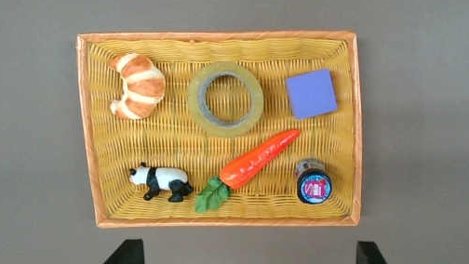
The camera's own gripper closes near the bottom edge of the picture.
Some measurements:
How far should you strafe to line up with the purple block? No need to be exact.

right 7 centimeters

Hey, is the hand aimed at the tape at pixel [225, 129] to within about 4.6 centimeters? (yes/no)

no

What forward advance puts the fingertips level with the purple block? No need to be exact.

approx. 35 centimeters

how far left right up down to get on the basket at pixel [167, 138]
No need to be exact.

left 16 centimeters and up 1 centimeter

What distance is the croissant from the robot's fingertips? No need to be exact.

approx. 42 centimeters

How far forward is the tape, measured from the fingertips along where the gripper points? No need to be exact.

approx. 38 centimeters

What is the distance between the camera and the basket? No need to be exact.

approx. 58 centimeters

